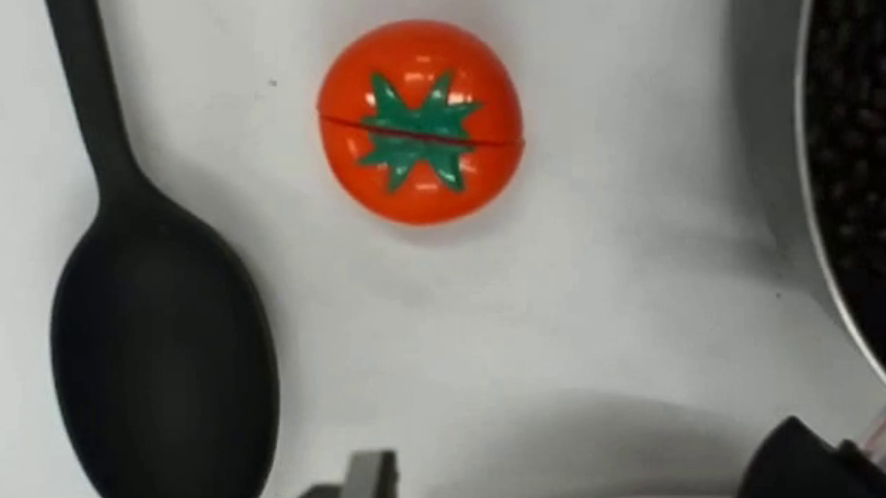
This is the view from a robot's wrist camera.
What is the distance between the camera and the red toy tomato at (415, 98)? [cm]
27.9 cm
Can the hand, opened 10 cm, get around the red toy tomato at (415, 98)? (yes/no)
yes
